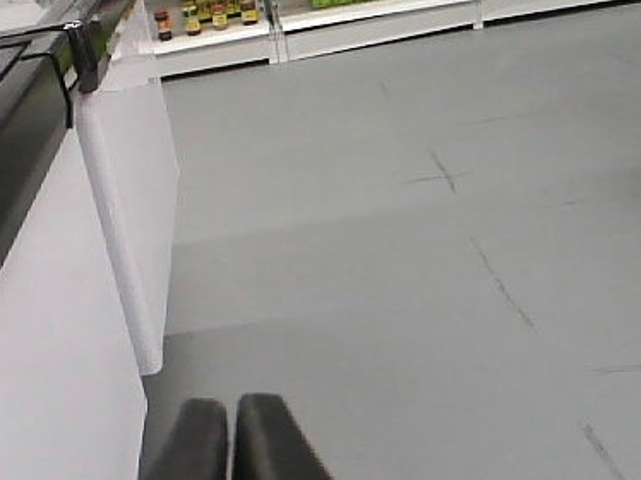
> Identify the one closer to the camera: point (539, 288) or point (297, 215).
Point (539, 288)
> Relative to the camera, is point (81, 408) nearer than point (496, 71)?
Yes
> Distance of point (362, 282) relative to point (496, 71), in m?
1.63 m
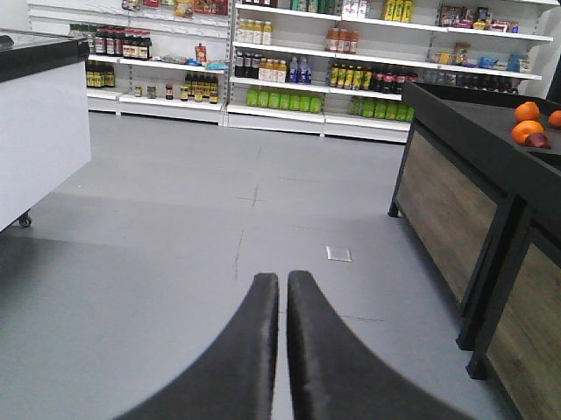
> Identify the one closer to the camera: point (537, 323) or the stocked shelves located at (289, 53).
Point (537, 323)
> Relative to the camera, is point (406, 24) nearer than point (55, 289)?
No
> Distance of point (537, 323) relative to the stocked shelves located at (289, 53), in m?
3.37 m
